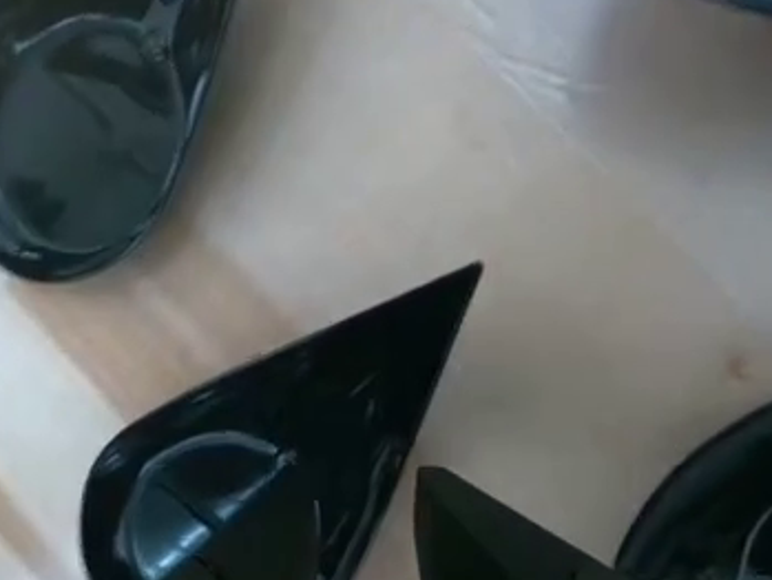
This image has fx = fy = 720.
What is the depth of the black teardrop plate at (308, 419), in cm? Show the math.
Real size ~ 3.8 cm
Opposite edges: (187, 394), (397, 481)
Size in the image = sqrt((397 - 187)**2 + (481 - 394)**2) = 227 px
Depth = focal length * real size / size in the image = 720 * 3.8 / 227 = 12.1 cm
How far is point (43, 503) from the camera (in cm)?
15.8
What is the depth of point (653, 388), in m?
0.111
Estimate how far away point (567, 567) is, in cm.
7.2
